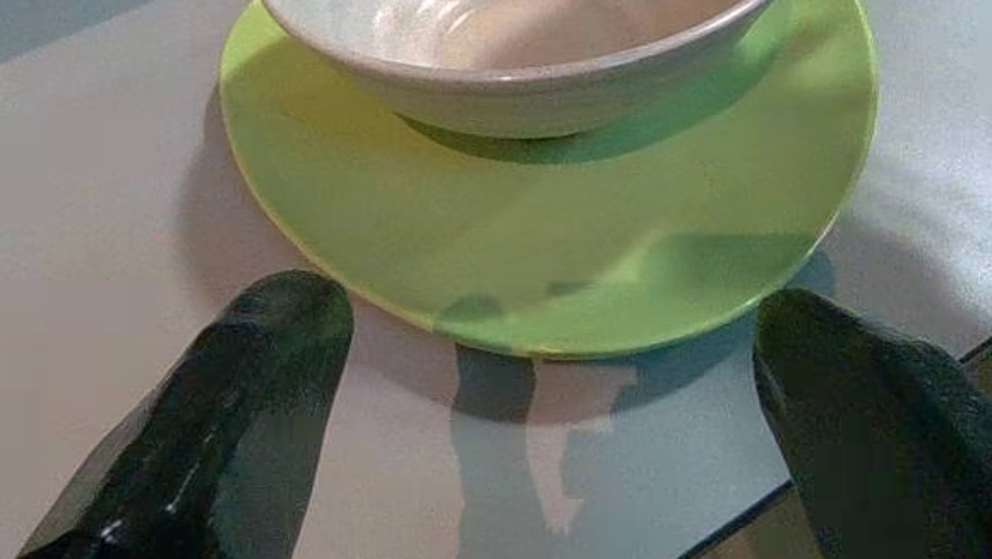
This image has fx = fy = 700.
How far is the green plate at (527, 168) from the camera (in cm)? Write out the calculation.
Real size: about 16.8 cm
Edges: (255, 196), (870, 135)
Size in pixels = sqrt((870 - 255)^2 + (196 - 135)^2) = 618 px
Distance = focal length * real size / size in pixels = 700 * 16.8 / 618 = 19.0 cm
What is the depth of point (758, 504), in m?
0.14
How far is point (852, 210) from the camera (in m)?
0.18
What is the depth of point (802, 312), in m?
0.09
